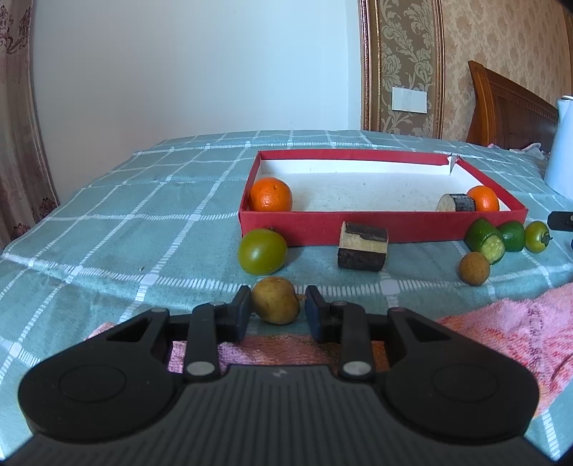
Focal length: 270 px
The camera sees the small brown fruit at pixel column 473, row 268 at a depth of 157 millimeters.
The camera sees the red box at pixel column 314, row 229 at a depth of 211 millimeters.
From the camera's viewpoint, the closer of the green tomato at pixel column 262, row 251 and the dark wood round at pixel column 457, row 204 is the green tomato.
The distance between the lens and the wood block at pixel column 362, row 246 is 178 millimeters.
As far as I can tell, the yellow-brown fruit at pixel column 275, row 300 is 143 millimeters from the camera.
Between the surface at column 409, row 439 and the surface at column 202, row 207, the one closer to the camera is the surface at column 409, row 439.
The actual distance between the dark wood round at pixel column 457, row 204 and the surface at column 202, row 207 is close to 271 millimeters.
The camera sees the surface at column 463, row 222 at a depth of 203 millimeters.
